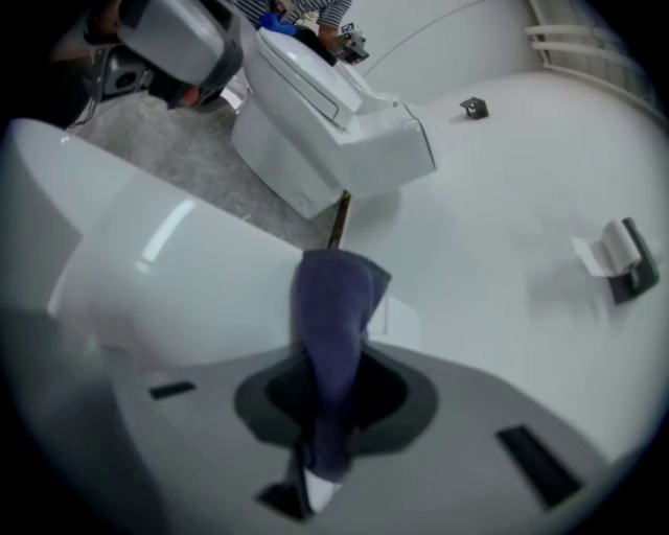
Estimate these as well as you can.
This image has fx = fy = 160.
more distant of the spot at (256, 215) / the dark blue cloth @ (331, 313) ... the spot at (256, 215)
dist the spot at (256, 215) to the dark blue cloth @ (331, 313) ... 62.4 cm
the spot at (409, 166) range from camera ... 41.6 cm
d(the spot at (234, 264), the spot at (435, 148)) ... 57.1 cm
the spot at (455, 278) compared to the spot at (234, 264), nearer ... the spot at (234, 264)
